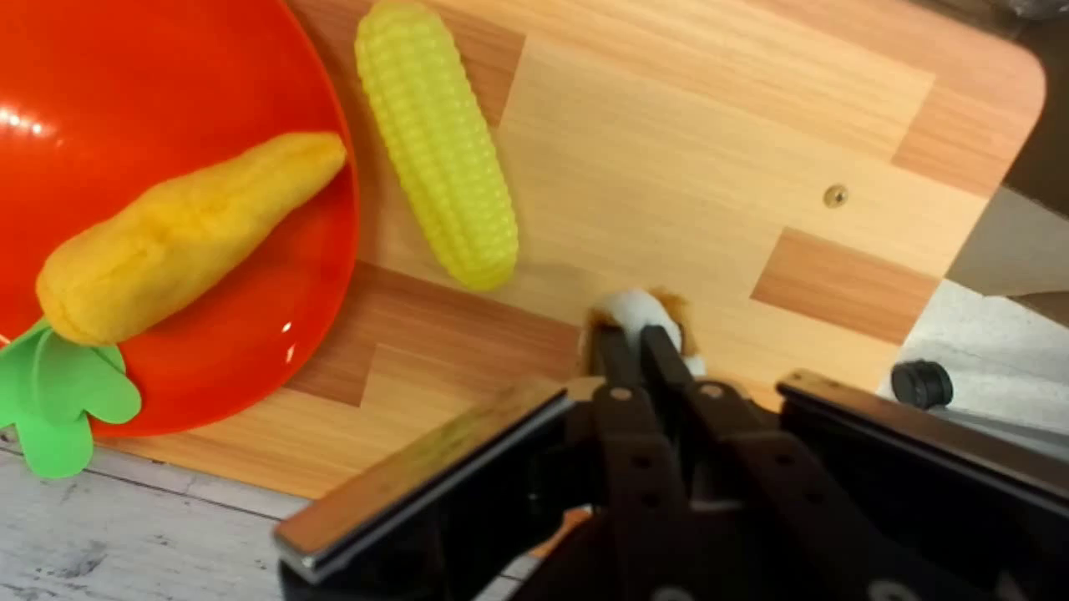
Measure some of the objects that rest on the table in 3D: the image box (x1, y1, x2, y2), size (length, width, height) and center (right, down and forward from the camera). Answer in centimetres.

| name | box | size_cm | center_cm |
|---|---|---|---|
| yellow toy corn | [36, 133, 347, 346] | [9.8, 3.3, 4.6] | [-10.4, -2.6, 19.8] |

